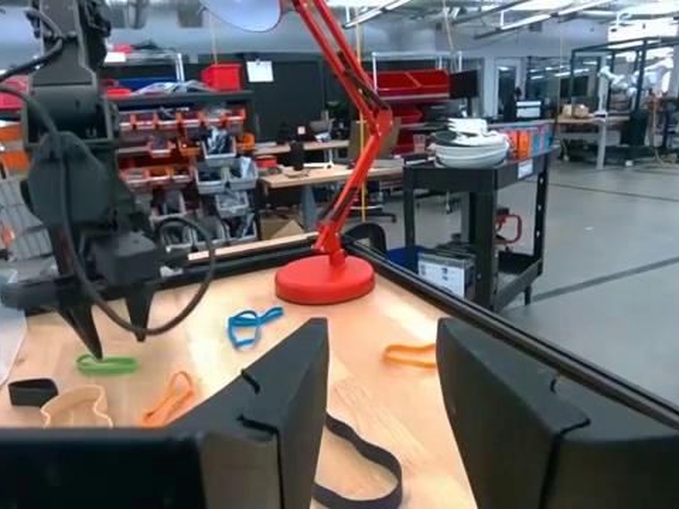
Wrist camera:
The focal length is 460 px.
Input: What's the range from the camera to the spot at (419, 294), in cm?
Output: The depth is 61.8 centimetres.
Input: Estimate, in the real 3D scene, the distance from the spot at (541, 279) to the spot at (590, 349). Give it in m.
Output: They're about 0.875 metres apart.
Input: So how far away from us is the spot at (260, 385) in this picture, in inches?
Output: The camera is 2.8 inches from the spot at (260, 385).
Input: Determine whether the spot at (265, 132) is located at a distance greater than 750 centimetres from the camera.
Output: No.
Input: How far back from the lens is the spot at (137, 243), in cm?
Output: That's 44.0 centimetres.
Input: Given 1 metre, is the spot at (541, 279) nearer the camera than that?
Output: No.
